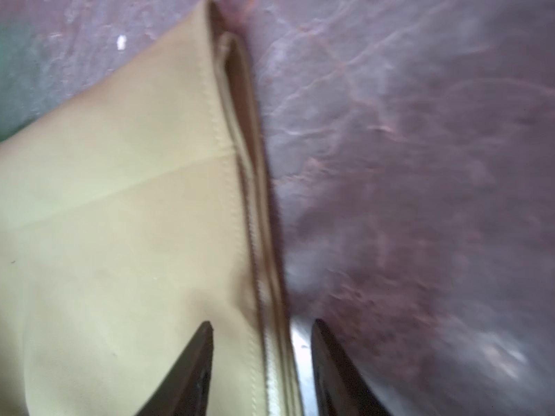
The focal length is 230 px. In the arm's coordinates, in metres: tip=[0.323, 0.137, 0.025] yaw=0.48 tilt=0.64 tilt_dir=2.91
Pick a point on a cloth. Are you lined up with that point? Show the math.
Cloth: pixel (99, 226)
Where the gripper would land if lowered vertically: (261, 329)
Gap right in the image ≈ -0.093 m
Gap up in the image ≈ 0.036 m
Image right, in the arm's axes = (cos(yaw), sin(yaw)) = (cos(0.48), sin(0.48)) = (0.887, 0.462)
Image up, in the arm's axes = (-sin(yaw), cos(yaw)) = (-0.462, 0.887)
Move = gap right · image right + gap up · image up = -0.093 · (0.887, 0.462) + 0.036 · (-0.462, 0.887) = (-0.099, -0.011) m
Target = tip + move = (0.323, 0.137) + (-0.099, -0.011) = (0.224, 0.126) m
Length of the move = √((-0.099)² + (-0.011)²) = 0.100 m
Lined up (within 0.02 m)? 0.100 ≥ 0.02, so no
